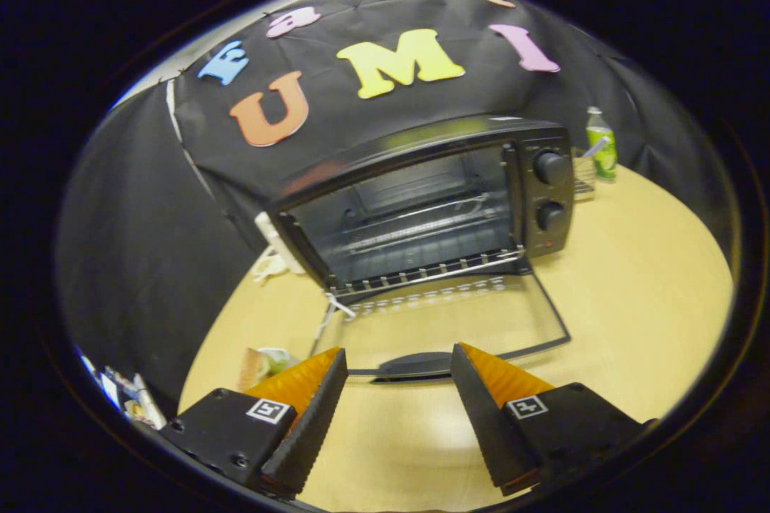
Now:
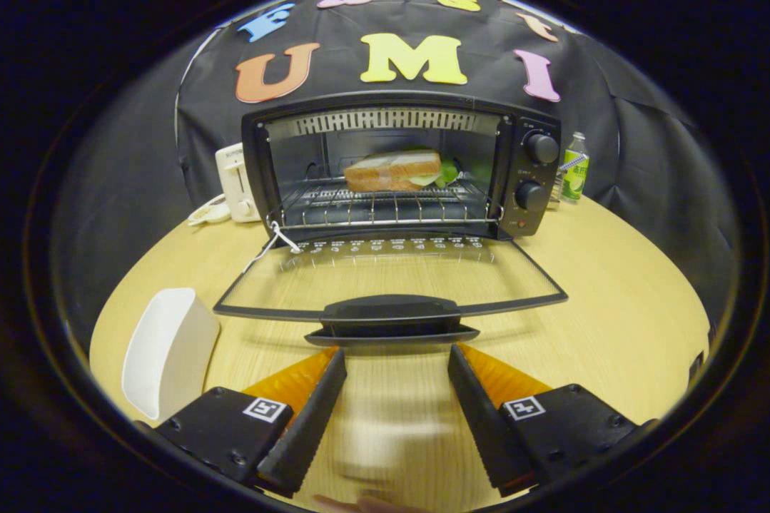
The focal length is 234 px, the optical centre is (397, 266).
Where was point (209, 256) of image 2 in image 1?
[283, 308]
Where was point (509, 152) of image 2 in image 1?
[520, 180]
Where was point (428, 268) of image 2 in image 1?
[468, 304]
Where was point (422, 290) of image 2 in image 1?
[462, 328]
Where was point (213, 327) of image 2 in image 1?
hidden
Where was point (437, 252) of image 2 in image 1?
[476, 283]
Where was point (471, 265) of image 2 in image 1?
[506, 294]
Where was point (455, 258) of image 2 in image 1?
[492, 288]
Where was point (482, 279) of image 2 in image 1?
[514, 309]
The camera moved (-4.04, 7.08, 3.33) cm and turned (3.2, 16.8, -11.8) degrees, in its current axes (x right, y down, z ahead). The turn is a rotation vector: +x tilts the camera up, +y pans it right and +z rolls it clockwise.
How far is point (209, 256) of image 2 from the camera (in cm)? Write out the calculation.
Match in image 1: (283, 308)
Lens distortion: too large to triangulate
Depth by eye ≈ 27.1 cm
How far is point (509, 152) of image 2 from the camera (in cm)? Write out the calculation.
Match in image 1: (520, 180)
Lens distortion: too large to triangulate
Depth by eye ≈ 19.3 cm
